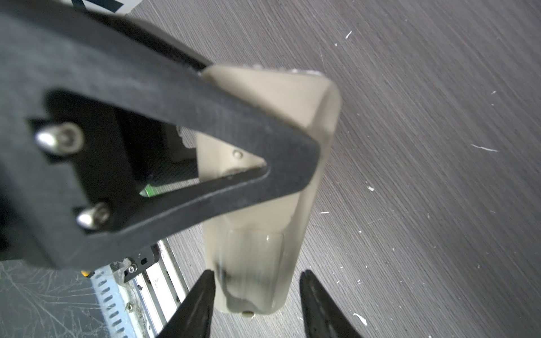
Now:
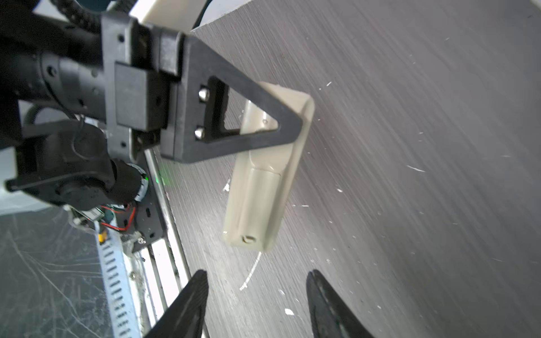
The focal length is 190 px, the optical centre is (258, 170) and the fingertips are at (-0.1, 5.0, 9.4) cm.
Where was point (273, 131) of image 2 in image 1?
[256, 175]
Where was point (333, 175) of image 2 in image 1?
[360, 169]
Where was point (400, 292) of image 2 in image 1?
[459, 318]
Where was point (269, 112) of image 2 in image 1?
[239, 144]
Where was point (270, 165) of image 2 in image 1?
[262, 222]
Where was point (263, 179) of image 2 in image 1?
[254, 242]
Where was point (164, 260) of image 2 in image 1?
[162, 286]
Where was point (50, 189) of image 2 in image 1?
out of view
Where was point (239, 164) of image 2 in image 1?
[210, 224]
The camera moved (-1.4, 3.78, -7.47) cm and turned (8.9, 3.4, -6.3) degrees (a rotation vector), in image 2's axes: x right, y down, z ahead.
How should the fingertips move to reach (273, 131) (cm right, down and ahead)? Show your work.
Match in image 1: (256, 175)
Lens distortion: small
Corrected for the turn = (256, 175) rotated by (-8.9, -3.4, 6.3) degrees = (242, 204)
Shift in y = 204 − 131 = 73 px
Pixels from centre = 204 − 170 = 34 px
Depth = (focal length × move down − pixels from centre × move ahead) / shift = (190 × 3.78 − 34 × (-7.47)) / 73 = (718.2 − (-253.98)) / 73 = 972.18 / 73 = 13.3 cm
Right of the camera = (x − centre x) × depth / focal length = (273 − 258) × 13.3 / 190 = 1.1 cm
Down from the camera = (y − centre y) × depth / focal length = (131 − 170) × 13.3 / 190 = -2.7 cm
From the fingertips = (right, down, depth) − fingertips = (1.1, -2.7, 13.3) − (-0.1, 5.0, 9.4) = (1.2, -7.7, 3.9) cm
Between the fingers? no
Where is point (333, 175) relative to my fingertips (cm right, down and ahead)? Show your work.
Match in image 1: (360, 169)
Lens distortion: small
Corrected for the turn = (360, 169) rotated by (-8.9, -3.4, 6.3) degrees = (345, 209)
Shift in y = 209 − 175 = 34 px
Pixels from centre = 209 − 170 = 39 px
Depth = (focal length × move down − pixels from centre × move ahead) / shift = (190 × 3.78 − 39 × (-7.47)) / 34 = (718.2 − (-291.33)) / 34 = 1009.53 / 34 = 29.7 cm
Right of the camera = (x − centre x) × depth / focal length = (333 − 258) × 29.7 / 190 = 11.7 cm
Down from the camera = (y − centre y) × depth / focal length = (175 − 170) × 29.7 / 190 = 0.8 cm
From the fingertips = (right, down, depth) − fingertips = (11.7, 0.8, 29.7) − (-0.1, 5.0, 9.4) = (11.8, -4.2, 20.3) cm
Between the fingers? no
